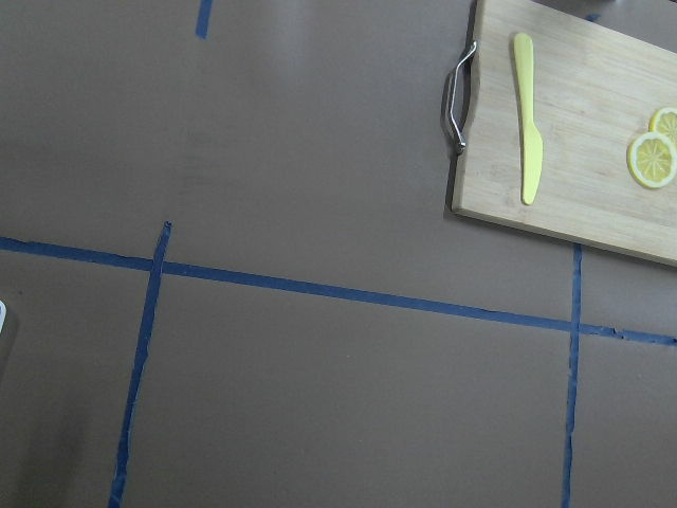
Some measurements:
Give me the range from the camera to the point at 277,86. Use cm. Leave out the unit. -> 44.4
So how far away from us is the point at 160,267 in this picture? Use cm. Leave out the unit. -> 40.1
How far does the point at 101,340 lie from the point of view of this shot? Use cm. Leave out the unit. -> 38.3
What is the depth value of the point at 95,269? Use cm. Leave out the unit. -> 38.9
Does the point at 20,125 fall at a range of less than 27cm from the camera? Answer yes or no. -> no
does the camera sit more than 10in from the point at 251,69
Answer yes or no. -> yes
